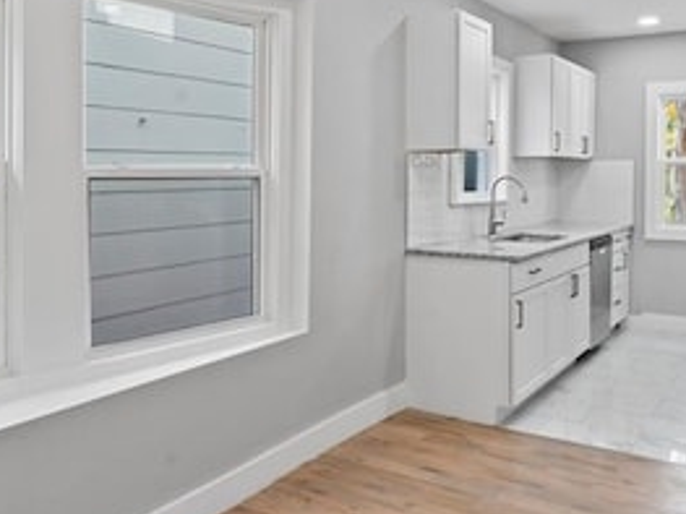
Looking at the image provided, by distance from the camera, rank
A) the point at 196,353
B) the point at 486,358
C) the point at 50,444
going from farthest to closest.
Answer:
the point at 486,358, the point at 196,353, the point at 50,444

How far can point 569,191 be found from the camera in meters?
6.86

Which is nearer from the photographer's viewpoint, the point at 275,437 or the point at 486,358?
the point at 275,437

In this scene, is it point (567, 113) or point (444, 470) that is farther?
point (567, 113)

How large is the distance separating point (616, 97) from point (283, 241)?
4.42 meters

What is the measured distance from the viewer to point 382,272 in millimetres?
4131

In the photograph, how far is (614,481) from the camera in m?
3.39

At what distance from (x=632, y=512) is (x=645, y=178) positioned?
166 inches

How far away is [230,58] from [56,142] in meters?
1.05

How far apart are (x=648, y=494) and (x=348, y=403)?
1.45 m

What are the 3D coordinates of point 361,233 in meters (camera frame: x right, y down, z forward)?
(0.09, -0.14, 3.92)

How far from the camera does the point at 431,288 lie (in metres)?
4.29

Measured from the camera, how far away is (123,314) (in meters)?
2.90

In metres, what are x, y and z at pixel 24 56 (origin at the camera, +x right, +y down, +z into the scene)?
(-1.04, -0.66, 2.38)

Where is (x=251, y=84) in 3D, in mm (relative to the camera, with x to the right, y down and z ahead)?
(-428, -813, 3406)

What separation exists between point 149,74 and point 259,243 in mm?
971

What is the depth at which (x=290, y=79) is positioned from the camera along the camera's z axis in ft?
11.3

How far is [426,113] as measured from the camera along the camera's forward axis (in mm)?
4153

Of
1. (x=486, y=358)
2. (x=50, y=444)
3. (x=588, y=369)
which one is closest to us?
(x=50, y=444)

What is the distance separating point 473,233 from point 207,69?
268cm

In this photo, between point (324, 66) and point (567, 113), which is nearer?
point (324, 66)

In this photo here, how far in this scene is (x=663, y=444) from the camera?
12.6ft

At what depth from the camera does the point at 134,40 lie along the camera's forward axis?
9.30 ft
